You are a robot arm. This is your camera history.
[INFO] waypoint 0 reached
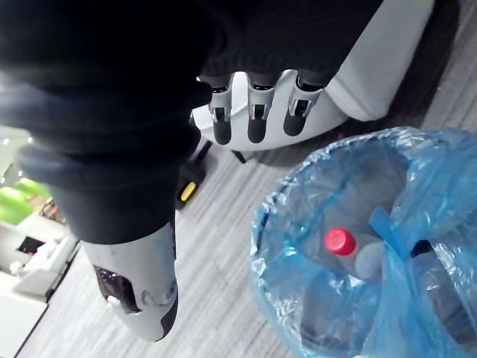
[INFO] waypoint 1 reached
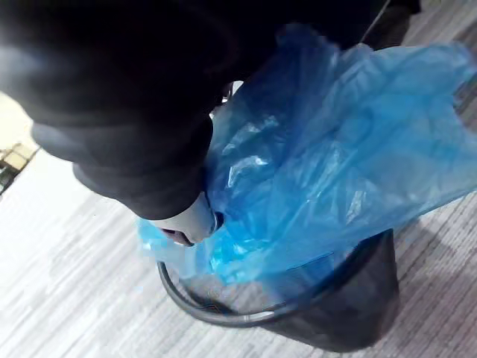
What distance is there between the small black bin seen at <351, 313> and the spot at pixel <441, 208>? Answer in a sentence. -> I'd say 250 mm.
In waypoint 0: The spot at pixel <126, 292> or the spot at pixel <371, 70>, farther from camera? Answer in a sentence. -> My answer is the spot at pixel <371, 70>.
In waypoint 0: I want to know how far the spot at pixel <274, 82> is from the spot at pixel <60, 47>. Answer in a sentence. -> The distance is about 100 mm.
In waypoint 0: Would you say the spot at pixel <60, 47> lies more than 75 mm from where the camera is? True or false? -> False.
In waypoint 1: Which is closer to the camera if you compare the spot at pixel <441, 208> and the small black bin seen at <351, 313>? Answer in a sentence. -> The small black bin seen at <351, 313> is nearer the lens.
